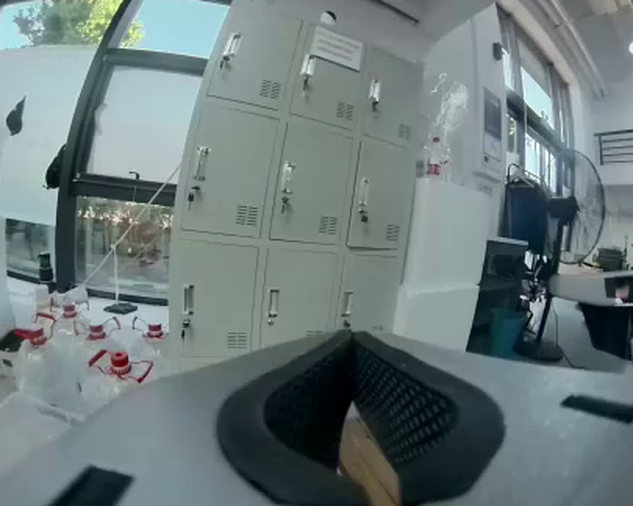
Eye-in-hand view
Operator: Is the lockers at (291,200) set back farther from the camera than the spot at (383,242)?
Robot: No
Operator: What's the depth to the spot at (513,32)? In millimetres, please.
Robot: ~1900mm
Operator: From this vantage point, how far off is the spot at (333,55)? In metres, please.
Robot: ~0.737m
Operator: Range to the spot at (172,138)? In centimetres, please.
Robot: ~124.2cm
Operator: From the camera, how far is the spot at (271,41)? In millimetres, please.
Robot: ~666mm
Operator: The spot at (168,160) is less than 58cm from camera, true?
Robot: No
